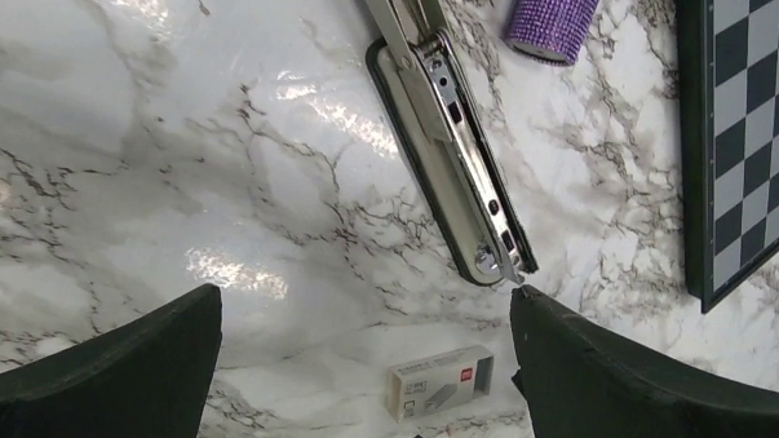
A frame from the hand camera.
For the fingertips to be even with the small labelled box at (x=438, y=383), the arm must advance 4.2 centimeters.
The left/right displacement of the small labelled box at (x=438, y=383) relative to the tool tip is 3.6 centimeters right.
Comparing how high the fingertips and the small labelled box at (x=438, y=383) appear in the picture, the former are higher.
